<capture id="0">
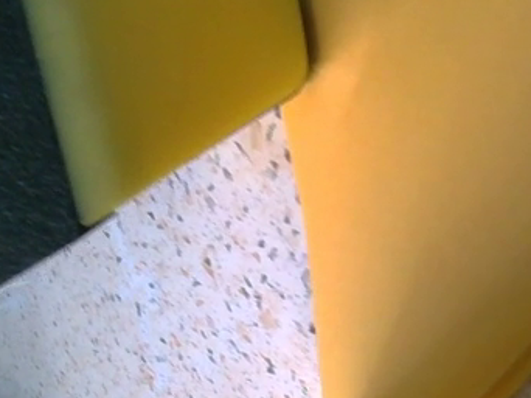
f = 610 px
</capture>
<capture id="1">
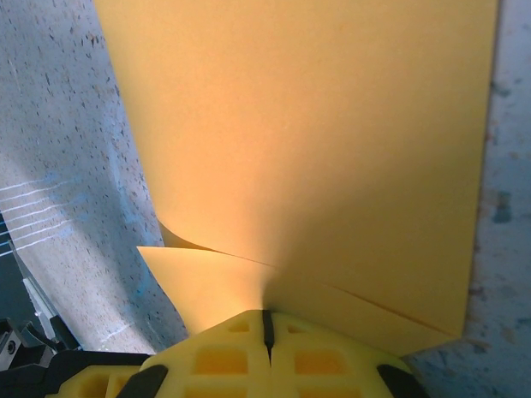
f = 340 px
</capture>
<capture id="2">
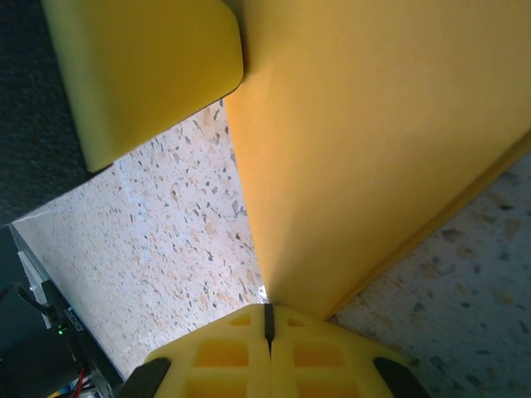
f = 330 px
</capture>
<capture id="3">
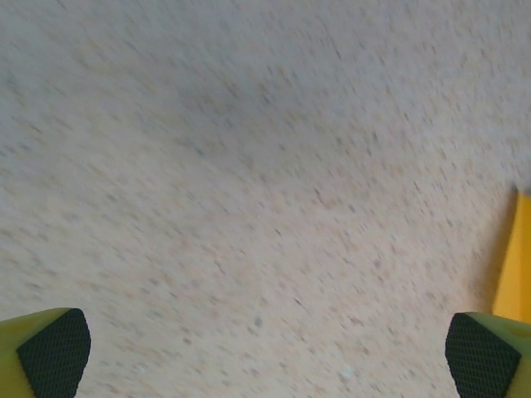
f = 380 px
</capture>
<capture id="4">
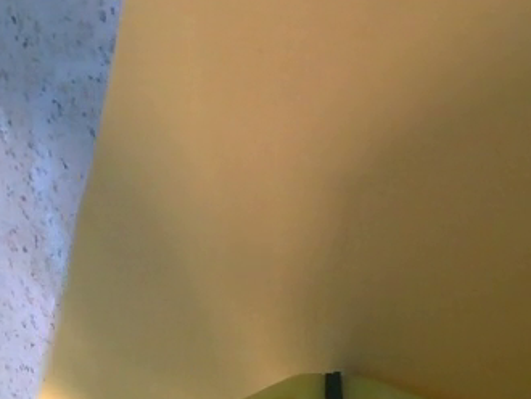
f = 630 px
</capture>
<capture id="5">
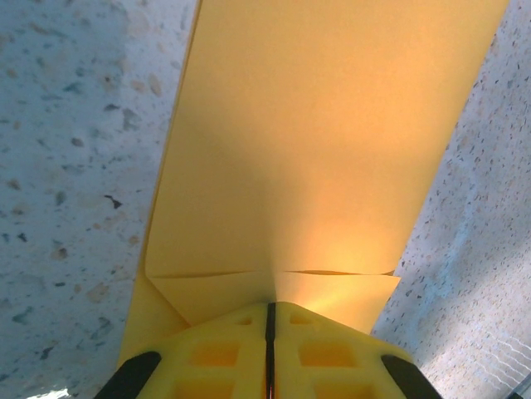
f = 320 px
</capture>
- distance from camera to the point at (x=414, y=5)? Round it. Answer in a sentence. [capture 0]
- The depth is 7cm.
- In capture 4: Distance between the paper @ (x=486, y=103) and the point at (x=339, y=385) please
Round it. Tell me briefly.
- ~4cm
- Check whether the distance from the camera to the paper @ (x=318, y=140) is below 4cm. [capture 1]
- no
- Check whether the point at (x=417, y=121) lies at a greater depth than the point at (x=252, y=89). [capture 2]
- no
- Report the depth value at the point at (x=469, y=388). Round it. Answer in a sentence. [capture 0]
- It's about 8cm away.
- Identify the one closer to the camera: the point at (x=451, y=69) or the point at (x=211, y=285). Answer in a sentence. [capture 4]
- Pretty sure it's the point at (x=451, y=69).
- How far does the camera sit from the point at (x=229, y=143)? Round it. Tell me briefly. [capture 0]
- Around 11cm.
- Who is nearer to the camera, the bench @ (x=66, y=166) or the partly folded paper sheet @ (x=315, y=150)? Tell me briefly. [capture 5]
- Looks like the bench.
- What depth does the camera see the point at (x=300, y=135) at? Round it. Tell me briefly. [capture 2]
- 7cm.
